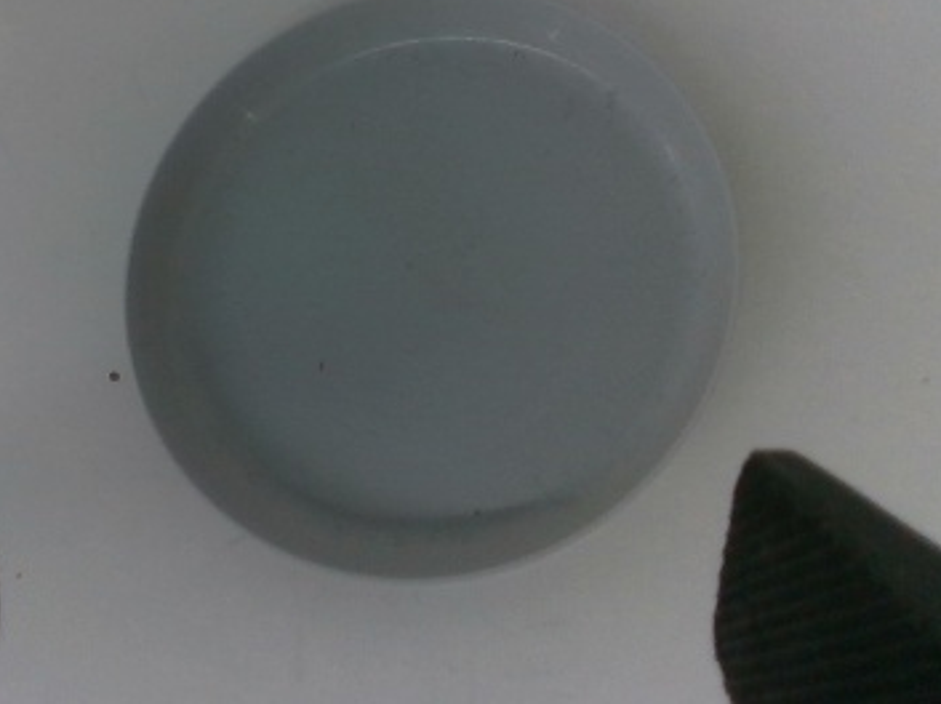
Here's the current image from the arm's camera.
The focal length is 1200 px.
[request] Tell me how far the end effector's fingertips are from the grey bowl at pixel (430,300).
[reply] I estimate 261 millimeters.
